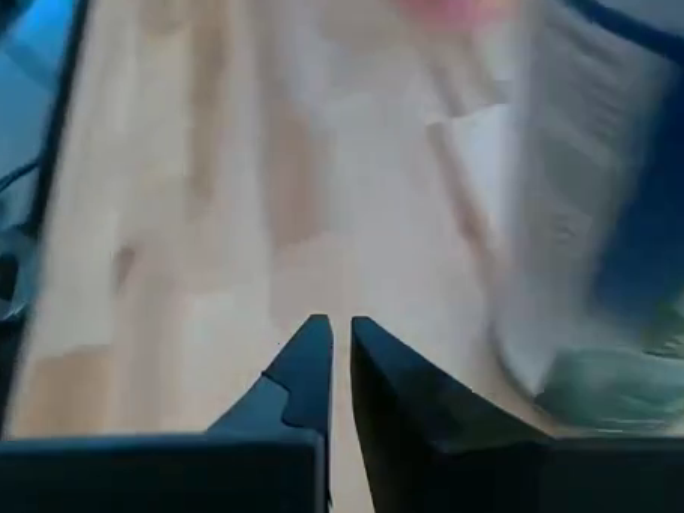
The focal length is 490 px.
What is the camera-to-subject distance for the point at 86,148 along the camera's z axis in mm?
324

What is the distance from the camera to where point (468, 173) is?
0.228 meters

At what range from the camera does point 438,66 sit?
275mm

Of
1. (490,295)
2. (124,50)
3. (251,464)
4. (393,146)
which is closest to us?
(251,464)

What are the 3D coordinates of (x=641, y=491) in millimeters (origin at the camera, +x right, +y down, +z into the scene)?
(22, 18, 38)

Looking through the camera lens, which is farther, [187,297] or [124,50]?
[124,50]

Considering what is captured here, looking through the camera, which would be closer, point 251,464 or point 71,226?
point 251,464

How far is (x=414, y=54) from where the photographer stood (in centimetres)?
28.6

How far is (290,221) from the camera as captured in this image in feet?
0.791

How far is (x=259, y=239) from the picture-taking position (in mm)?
239

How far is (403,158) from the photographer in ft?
0.801

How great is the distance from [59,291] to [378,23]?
0.832ft

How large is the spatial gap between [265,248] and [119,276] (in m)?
0.086

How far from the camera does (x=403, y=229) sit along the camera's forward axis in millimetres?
220

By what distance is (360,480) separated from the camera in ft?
0.560

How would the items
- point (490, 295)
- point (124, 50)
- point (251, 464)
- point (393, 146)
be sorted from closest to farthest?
point (251, 464) → point (490, 295) → point (393, 146) → point (124, 50)

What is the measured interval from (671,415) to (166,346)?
0.627ft

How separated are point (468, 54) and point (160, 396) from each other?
0.238 meters

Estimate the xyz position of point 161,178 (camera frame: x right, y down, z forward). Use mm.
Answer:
(-111, -48, 288)

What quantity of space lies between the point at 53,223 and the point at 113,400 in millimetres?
142

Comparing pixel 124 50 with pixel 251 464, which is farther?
pixel 124 50

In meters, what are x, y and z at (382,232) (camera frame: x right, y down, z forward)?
(0.018, -0.011, 0.222)

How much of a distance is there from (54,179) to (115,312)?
0.137 m
